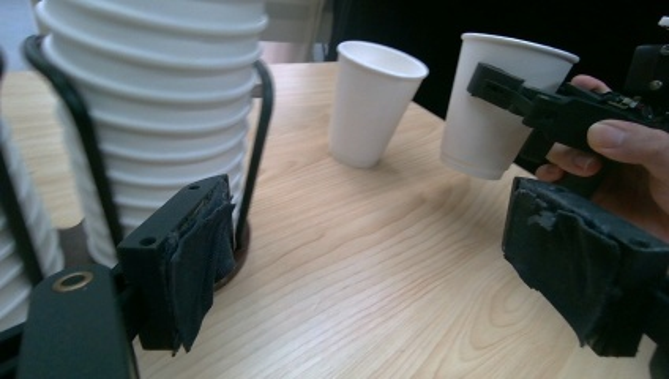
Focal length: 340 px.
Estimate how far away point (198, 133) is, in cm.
15.1
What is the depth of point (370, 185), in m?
0.348
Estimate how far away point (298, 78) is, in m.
0.537
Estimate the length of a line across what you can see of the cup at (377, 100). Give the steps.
True size: about 12.8 cm
Endpoints: (370, 167), (384, 46)
Apparent size = sqrt((384 - 370)^2 + (167 - 46)^2) = 122 px
